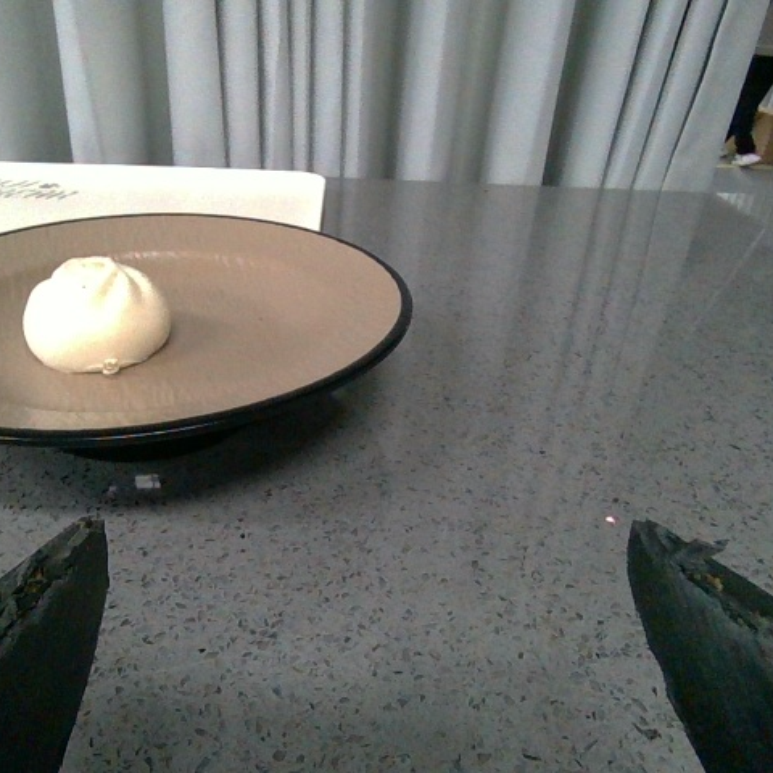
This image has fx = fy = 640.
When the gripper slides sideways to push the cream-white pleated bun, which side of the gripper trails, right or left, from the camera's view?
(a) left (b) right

(b)

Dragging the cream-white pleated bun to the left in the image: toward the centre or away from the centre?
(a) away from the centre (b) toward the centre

(a)

